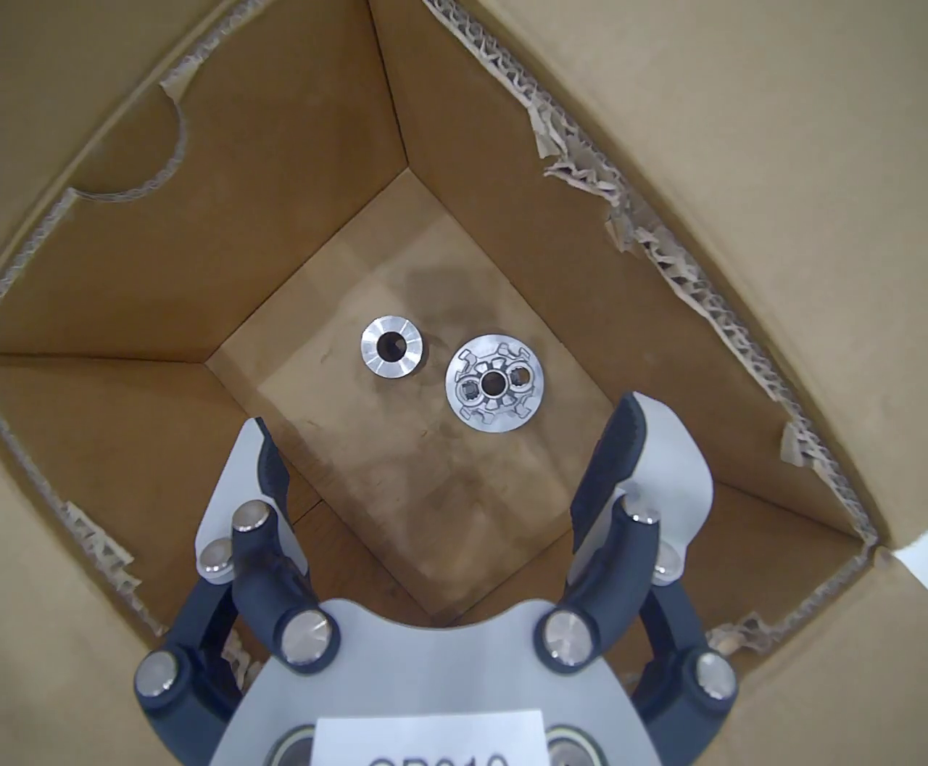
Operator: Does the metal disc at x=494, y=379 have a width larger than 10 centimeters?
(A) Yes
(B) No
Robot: B
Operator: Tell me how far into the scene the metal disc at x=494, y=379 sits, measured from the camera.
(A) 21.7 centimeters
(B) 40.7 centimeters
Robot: A
